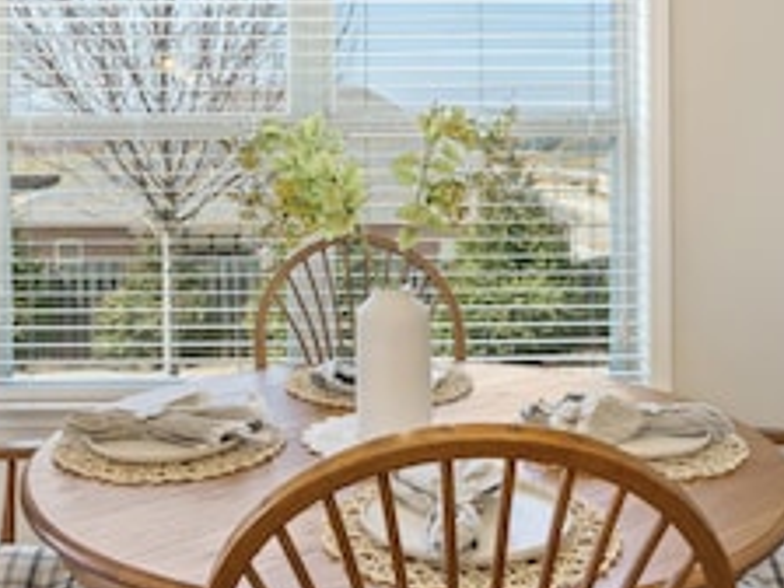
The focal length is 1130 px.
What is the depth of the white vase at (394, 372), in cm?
168.5
